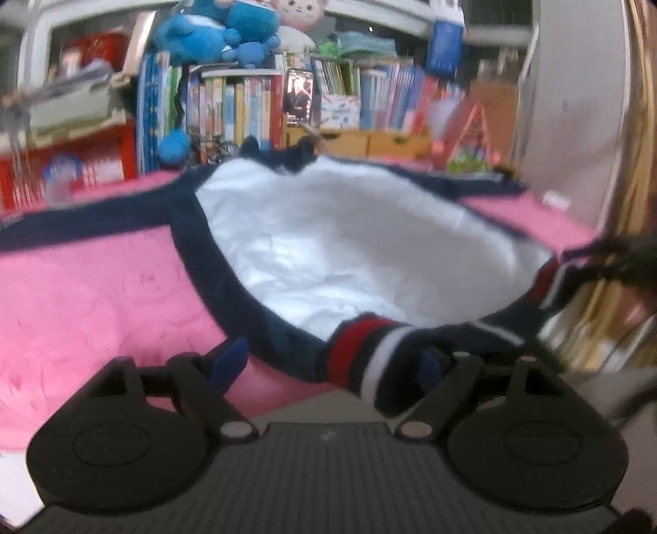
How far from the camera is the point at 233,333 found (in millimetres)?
199

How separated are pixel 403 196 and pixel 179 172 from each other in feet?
1.542

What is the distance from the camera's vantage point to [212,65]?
1.811ft

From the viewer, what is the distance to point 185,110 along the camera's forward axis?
0.577m

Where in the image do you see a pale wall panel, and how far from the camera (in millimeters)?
(566,123), 605 millimeters

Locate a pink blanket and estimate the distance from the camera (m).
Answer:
(102,296), 0.220 m

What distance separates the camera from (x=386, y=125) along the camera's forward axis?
841 millimetres

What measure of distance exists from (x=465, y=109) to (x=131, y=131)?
85.1cm

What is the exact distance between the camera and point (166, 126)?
0.549 m

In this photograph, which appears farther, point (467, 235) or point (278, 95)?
point (278, 95)

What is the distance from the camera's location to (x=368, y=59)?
74.2 centimetres

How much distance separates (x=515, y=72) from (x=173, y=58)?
3.179ft

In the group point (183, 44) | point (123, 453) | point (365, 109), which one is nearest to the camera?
point (123, 453)

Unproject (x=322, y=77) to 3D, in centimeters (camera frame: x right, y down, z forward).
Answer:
(-1.2, -51.7, 72.6)

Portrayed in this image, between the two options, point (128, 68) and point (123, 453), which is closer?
point (123, 453)

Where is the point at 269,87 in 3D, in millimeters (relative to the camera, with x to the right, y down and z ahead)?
(-140, -436, 647)

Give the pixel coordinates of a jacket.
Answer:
(349, 255)

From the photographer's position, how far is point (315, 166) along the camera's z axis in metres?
0.597

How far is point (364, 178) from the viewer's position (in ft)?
1.864

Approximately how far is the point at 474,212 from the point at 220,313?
1.383 feet

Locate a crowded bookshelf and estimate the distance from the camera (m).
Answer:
(246, 107), 0.656 m
